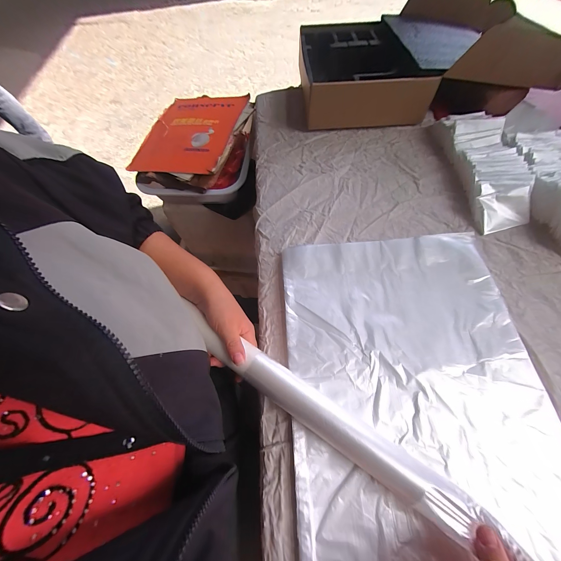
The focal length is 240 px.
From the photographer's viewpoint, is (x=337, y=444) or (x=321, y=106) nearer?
(x=337, y=444)

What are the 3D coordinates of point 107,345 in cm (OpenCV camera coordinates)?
(-9.4, 3.5, 13.0)

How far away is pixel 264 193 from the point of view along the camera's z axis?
1.593ft

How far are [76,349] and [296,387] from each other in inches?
8.78

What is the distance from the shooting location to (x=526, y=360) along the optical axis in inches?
12.21

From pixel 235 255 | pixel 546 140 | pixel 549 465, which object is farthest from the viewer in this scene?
pixel 235 255

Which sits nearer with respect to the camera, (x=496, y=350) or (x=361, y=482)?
(x=361, y=482)

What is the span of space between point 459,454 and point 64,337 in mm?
384

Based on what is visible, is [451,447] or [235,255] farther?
[235,255]

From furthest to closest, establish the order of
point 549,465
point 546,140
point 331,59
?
point 331,59
point 546,140
point 549,465

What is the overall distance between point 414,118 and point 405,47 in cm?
14.9

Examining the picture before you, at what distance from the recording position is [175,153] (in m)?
0.596

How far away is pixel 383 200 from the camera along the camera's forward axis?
45.1 centimetres

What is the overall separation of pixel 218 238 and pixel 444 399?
68.7 centimetres

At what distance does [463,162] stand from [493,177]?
0.205 feet

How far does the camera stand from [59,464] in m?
0.151

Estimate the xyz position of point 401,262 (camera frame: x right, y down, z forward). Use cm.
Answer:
(19.1, -2.8, 38.0)

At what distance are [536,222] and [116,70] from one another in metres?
2.524

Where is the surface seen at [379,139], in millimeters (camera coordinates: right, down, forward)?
(218, -309, 529)

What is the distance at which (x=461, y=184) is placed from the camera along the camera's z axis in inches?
17.70

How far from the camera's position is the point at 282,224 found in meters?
0.440

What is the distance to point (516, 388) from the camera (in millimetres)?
296

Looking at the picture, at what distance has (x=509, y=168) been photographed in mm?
414
